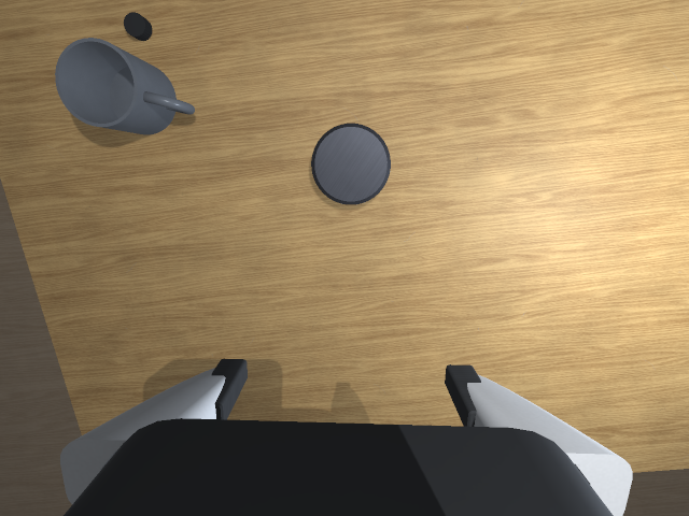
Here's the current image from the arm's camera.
Give me the depth of the cap at (x=138, y=26). (in m) -> 0.387 metres.
distance camera the mug at (x=111, y=88)
(in m) -> 0.411 metres.
What depth would a depth sensor at the camera report for point (x=178, y=290) in m? -> 0.467 metres.
Is the can at (x=351, y=163) more distant from the camera than 0.2 metres? -> Yep.
How much is the distance from the mug at (x=111, y=88) to point (x=409, y=97) in m? -> 0.329 metres.
Looking at this photo, what's the depth of point (x=36, y=314) in m? -> 1.289 metres.
How far does the camera sit from point (x=143, y=200) in m? -> 0.442 metres.
